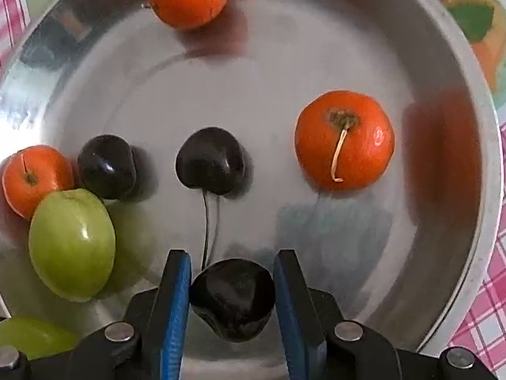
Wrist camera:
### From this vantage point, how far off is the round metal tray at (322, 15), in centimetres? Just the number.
15.9

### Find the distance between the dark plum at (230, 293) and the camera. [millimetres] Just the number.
113

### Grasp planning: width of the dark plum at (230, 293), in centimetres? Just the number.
2.7

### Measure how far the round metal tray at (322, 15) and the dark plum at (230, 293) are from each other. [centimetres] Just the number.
12.5

